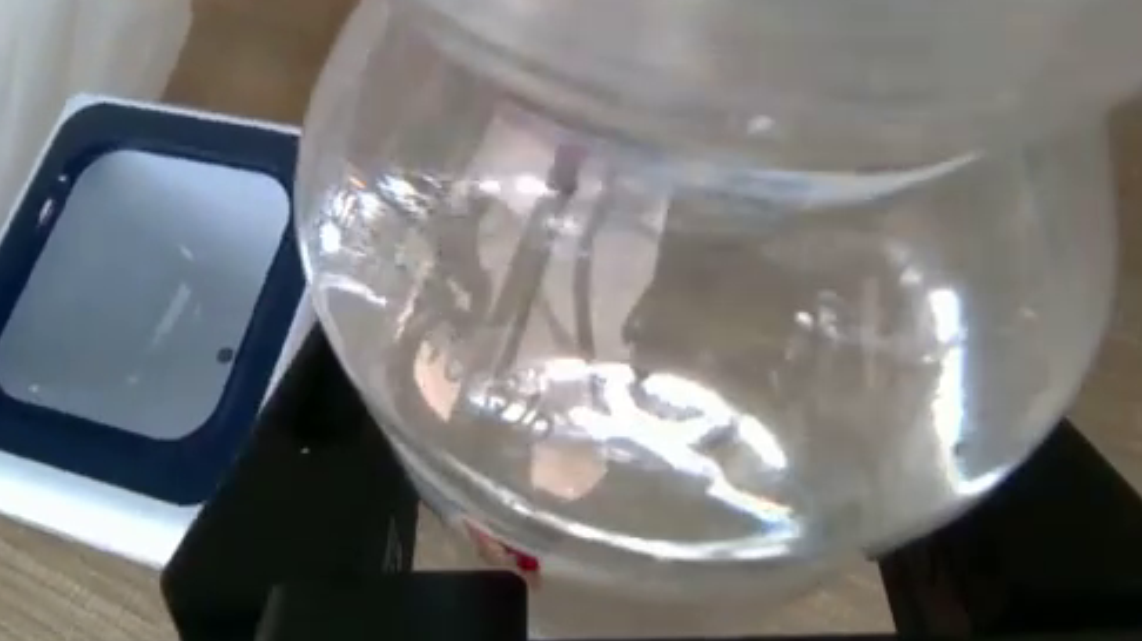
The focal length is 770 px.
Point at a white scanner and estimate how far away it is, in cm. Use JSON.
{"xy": [132, 318], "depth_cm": 17.6}
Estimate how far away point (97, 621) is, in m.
0.203
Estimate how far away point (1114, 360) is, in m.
0.211
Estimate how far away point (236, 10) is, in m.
0.314
